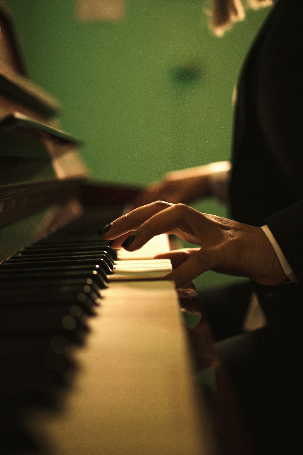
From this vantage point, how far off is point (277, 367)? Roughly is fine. 44 centimeters
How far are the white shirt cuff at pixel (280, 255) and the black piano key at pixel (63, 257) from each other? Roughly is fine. 19 centimeters
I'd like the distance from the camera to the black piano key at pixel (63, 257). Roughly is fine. 41 centimeters
